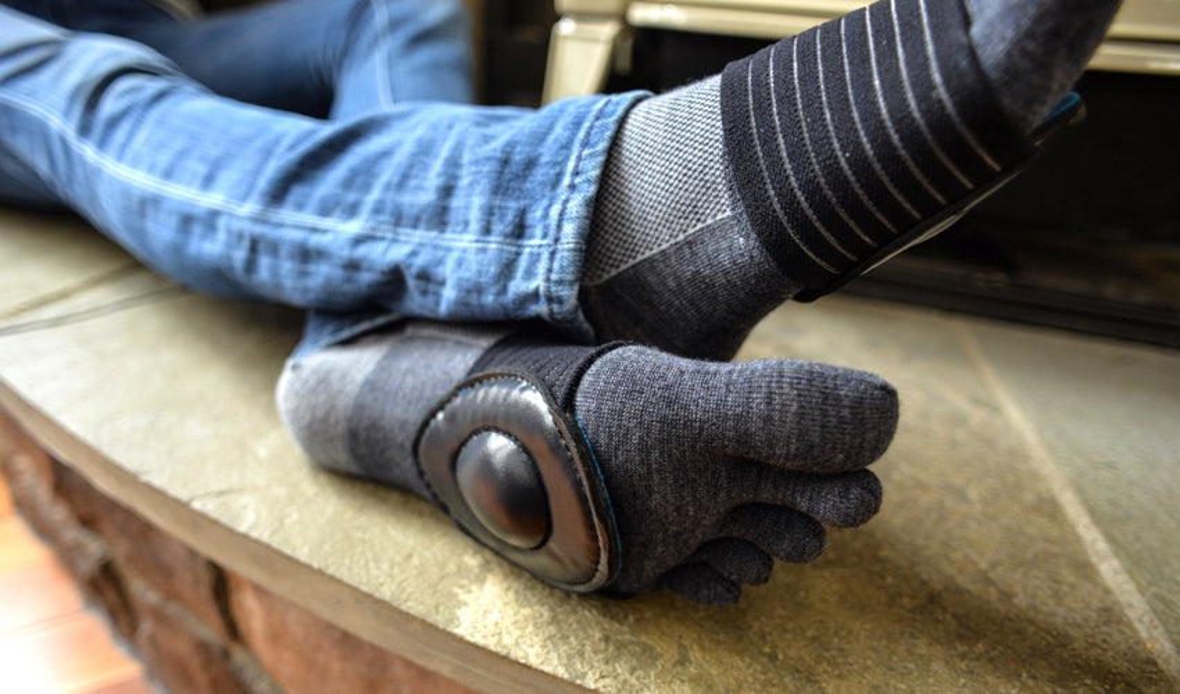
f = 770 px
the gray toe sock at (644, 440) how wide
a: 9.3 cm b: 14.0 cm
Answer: a
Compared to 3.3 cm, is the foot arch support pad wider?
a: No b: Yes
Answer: b
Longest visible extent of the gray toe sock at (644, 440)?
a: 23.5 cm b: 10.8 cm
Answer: a
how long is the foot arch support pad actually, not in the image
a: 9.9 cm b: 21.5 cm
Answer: a
